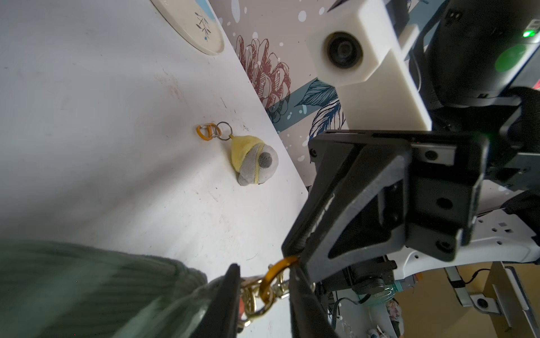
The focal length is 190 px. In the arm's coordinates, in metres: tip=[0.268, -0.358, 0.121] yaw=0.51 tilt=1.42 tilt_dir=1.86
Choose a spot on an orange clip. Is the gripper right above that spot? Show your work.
Orange clip: at (277, 270)
Spot straight below the gripper: (245, 279)
Offset right in the picture ~ 0.011 m
Offset up in the picture ~ 0.004 m
Picture right, in the arm's axes = (cos(yaw), sin(yaw)) = (cos(0.51), sin(0.51)) = (0.873, 0.488)
Picture up, in the arm's axes = (-sin(yaw), cos(yaw)) = (-0.488, 0.873)
Move = offset right * picture right + offset up * picture up = 0.011 * (0.873, 0.488) + 0.004 * (-0.488, 0.873) = (0.008, 0.009) m
Target = tip + move = (0.268, -0.358) + (0.008, 0.009) = (0.276, -0.349) m
Distance to move = sqrt(0.008**2 + 0.009**2) = 0.012 m
Lined up (within 0.02 m)? 0.012 < 0.02, so yes
